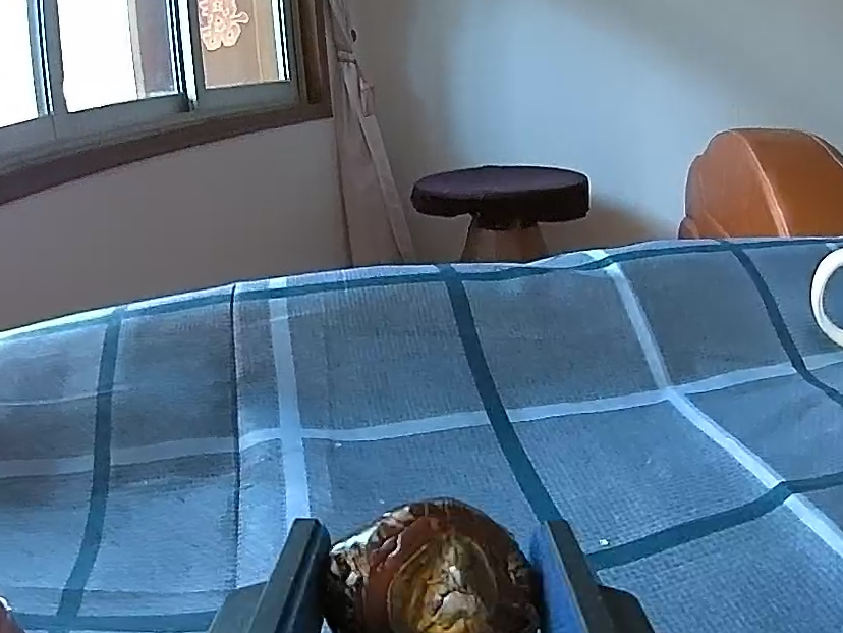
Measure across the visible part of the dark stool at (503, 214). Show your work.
Physical span ≈ 54.9 cm
Edges: (424, 214), (585, 214)
Apparent span = 585 − 424 = 161 px
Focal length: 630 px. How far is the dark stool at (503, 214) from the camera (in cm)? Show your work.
Depth = focal length × physical span ÷ apparent span = 630 × 54.9 ÷ 161 = 214.8 cm
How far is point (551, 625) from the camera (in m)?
0.098
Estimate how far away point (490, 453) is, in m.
0.296
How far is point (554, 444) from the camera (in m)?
0.300
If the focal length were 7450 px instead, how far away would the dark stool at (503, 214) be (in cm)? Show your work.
Depth = focal length × physical span ÷ apparent span = 7450 × 54.9 ÷ 161 = 2540.4 cm
